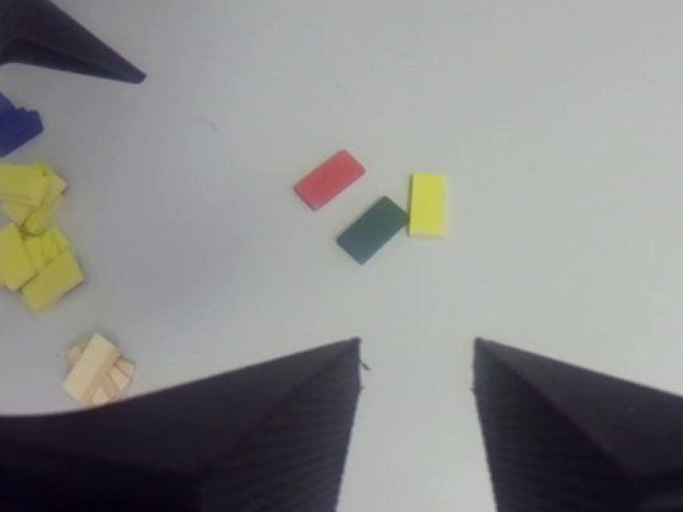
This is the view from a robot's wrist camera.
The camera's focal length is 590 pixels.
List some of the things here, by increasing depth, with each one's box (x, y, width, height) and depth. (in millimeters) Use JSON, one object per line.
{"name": "yellow block", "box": [63, 334, 56, 70], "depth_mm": 288}
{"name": "yellow block", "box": [21, 252, 64, 61], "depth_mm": 309}
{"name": "dark green block", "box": [338, 196, 70, 68], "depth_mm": 356}
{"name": "yellow block", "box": [408, 173, 37, 64], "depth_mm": 366}
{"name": "red block", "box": [294, 150, 71, 60], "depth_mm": 372}

